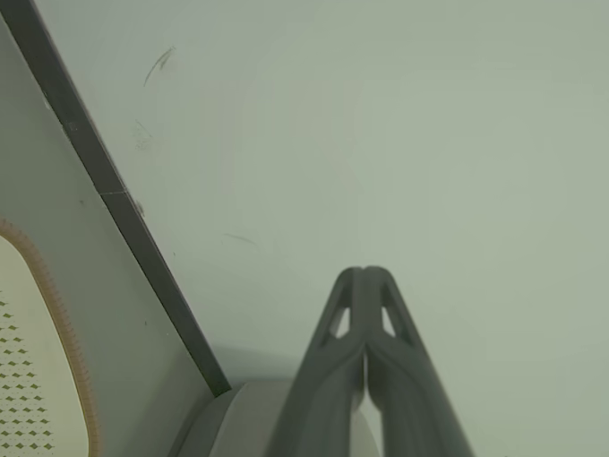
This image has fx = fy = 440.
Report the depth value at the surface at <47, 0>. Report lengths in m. 0.52 metres.
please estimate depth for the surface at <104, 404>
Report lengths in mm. 639 millimetres.
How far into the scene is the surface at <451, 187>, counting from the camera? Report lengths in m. 0.54 metres.
